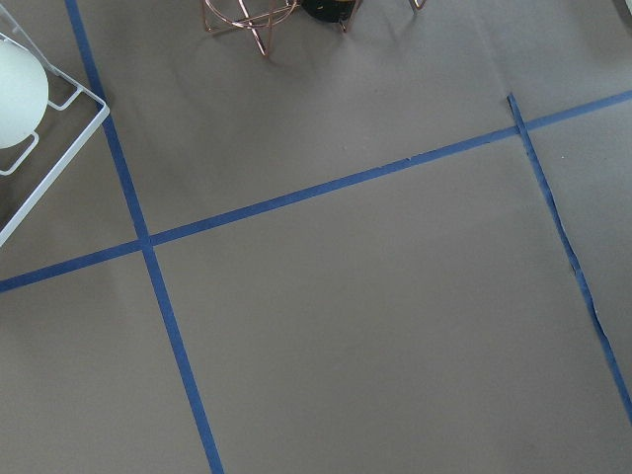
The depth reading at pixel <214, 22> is 17.8 inches.
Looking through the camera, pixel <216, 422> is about 16.0 inches away.
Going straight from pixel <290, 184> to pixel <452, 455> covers 11.9 inches.
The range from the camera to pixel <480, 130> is 19.1 inches.
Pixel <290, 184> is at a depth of 17.5 inches.
